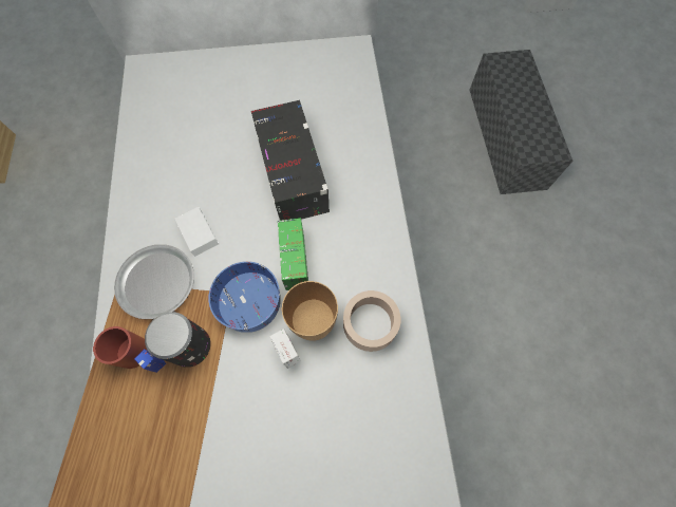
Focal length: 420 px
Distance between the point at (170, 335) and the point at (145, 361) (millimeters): 86
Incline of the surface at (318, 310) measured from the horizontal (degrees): 0
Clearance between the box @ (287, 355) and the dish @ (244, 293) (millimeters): 31
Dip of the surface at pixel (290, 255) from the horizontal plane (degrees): 0
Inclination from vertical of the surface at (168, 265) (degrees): 90
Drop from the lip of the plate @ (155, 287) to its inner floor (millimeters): 14
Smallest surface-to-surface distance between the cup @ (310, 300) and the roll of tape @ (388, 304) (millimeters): 11
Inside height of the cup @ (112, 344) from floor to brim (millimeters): 71
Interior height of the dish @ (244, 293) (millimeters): 44
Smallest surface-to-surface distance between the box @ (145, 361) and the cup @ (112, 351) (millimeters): 7
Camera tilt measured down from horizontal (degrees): 68
